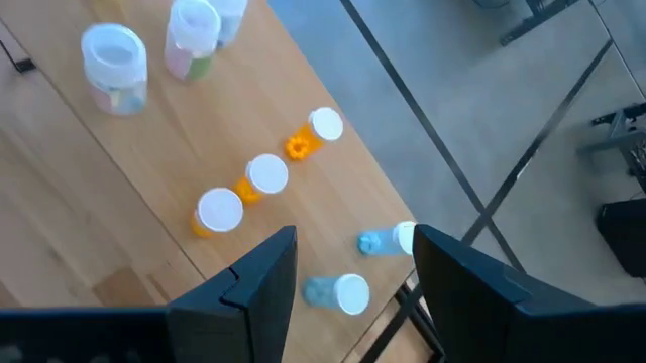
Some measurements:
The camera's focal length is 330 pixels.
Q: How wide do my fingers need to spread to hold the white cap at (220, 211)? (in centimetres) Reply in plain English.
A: Edge to edge, the white cap at (220, 211) spans 2.6 cm.
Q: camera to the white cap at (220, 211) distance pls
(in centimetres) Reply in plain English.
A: The white cap at (220, 211) lies at roughly 19.2 cm from the camera.
